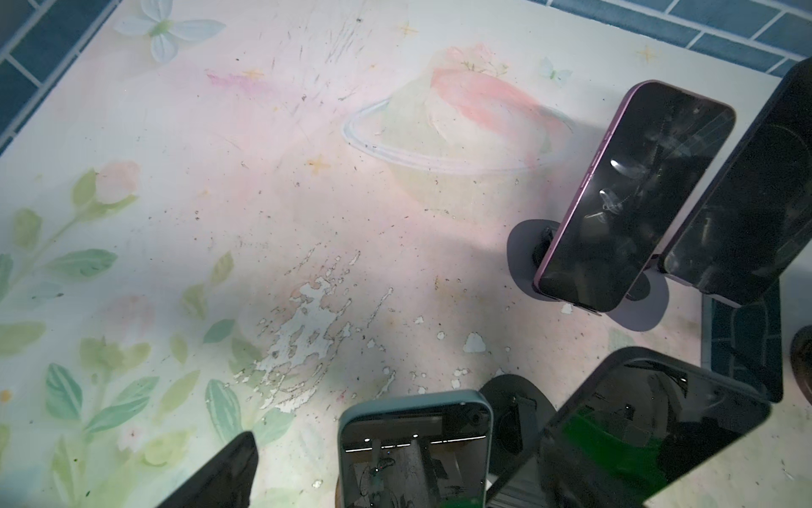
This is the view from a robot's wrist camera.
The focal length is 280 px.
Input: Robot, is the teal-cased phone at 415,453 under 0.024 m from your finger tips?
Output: nope
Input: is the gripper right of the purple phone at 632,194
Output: nope
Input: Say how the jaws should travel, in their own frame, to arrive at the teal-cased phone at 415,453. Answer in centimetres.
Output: right by 1.1 cm, down by 4.4 cm and forward by 2.6 cm
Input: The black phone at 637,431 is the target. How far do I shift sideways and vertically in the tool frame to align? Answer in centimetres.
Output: right by 11.9 cm and down by 3.5 cm
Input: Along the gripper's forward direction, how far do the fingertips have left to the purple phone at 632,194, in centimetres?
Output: about 14.3 cm
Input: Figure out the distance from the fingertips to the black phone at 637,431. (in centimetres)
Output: about 12.7 cm
